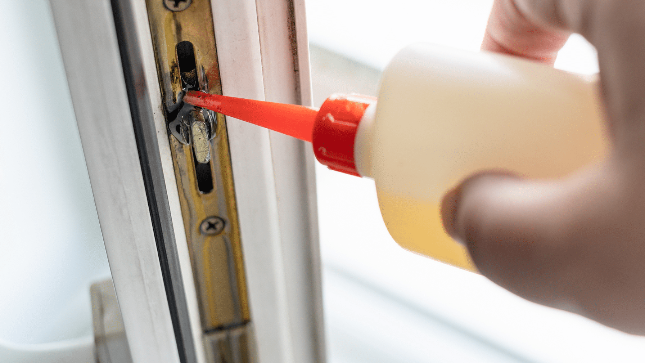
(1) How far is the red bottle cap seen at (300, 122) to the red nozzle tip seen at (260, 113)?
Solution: approx. 1.0 centimetres
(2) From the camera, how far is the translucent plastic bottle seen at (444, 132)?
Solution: approx. 18.1 centimetres
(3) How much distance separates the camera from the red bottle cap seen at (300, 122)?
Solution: approx. 19.7 centimetres
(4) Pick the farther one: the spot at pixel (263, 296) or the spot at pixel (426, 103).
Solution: the spot at pixel (263, 296)
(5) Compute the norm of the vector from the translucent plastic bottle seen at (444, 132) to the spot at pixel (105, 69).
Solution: approx. 7.4 centimetres
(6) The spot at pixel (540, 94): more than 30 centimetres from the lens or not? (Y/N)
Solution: N
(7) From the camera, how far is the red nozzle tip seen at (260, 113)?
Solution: approx. 19.4 centimetres
